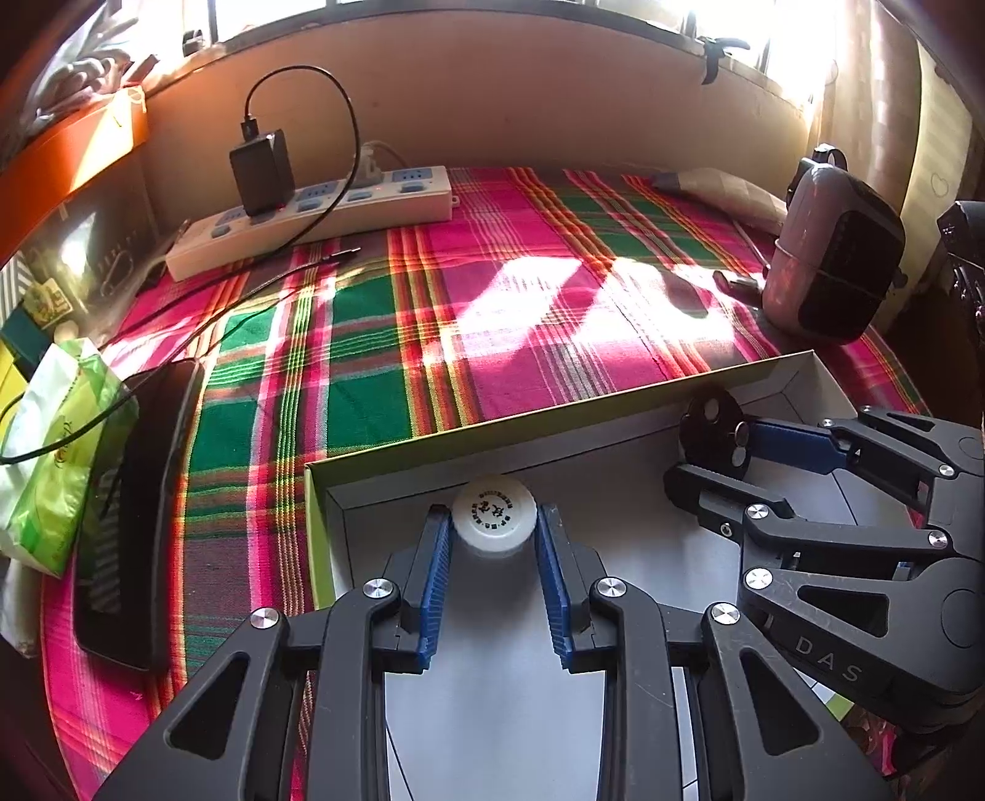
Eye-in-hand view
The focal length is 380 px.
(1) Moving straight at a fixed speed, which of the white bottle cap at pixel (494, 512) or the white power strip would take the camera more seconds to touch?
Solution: the white power strip
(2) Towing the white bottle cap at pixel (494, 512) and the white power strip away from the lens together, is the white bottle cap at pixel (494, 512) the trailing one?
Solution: yes
